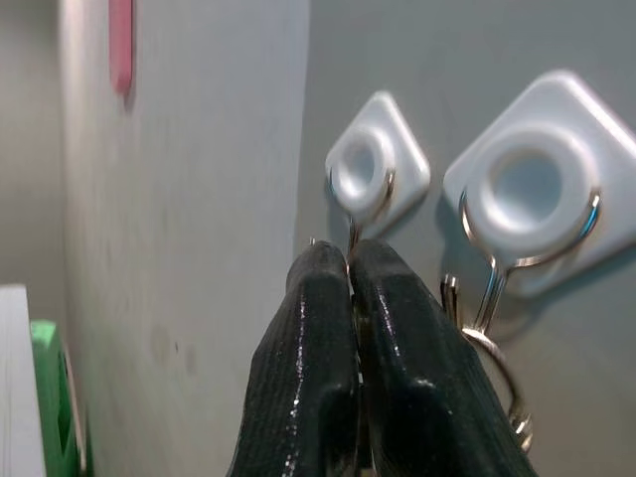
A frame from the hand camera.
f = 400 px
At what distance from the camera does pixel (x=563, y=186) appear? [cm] 9.2 centimetres
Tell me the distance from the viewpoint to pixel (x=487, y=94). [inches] 4.5 inches
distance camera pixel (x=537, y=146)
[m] 0.096 metres
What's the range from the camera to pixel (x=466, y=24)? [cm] 12.1 centimetres
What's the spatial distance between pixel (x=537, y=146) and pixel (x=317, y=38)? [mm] 132 millimetres
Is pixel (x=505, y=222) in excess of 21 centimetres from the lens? no
